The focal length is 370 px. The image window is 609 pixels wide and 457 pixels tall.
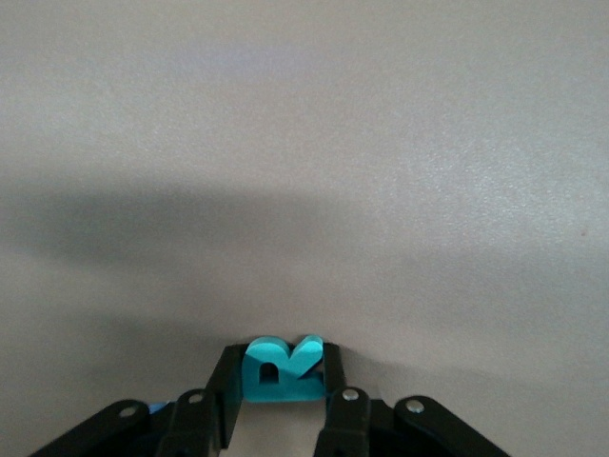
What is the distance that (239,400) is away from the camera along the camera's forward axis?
0.15m

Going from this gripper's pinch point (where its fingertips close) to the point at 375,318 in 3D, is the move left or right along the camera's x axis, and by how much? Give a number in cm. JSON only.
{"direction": "right", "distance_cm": 4.0}

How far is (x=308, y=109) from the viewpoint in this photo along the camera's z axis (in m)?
0.15

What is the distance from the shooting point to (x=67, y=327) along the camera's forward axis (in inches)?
6.37

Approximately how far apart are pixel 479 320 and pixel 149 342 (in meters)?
0.14

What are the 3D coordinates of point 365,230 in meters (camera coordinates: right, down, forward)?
(0.024, 0.000, 0.151)

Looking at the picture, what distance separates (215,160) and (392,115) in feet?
0.24

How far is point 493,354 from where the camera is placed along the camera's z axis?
0.500 feet

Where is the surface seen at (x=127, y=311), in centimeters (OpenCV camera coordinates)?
(-7.8, 3.6, 16.0)

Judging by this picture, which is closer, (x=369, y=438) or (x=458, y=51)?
(x=369, y=438)

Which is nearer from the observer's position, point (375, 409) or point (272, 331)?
point (375, 409)

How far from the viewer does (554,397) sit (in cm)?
15.2

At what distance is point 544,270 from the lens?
149 mm

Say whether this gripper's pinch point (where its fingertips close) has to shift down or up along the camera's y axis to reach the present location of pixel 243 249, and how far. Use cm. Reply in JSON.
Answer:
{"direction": "up", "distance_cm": 5.1}

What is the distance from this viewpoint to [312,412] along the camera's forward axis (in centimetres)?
15.8

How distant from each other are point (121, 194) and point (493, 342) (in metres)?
0.17

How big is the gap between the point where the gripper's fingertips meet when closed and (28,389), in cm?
11.6

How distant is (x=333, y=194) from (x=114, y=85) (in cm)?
10.2

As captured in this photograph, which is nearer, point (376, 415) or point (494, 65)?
point (376, 415)

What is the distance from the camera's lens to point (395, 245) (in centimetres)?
15.1

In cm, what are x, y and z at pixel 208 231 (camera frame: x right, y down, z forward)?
(-4.1, 0.1, 15.5)

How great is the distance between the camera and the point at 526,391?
15.3 cm

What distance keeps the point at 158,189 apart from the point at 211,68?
5.5 cm

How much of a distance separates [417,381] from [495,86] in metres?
0.12

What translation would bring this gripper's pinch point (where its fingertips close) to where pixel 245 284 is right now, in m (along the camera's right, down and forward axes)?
(-0.015, -0.037, -0.008)
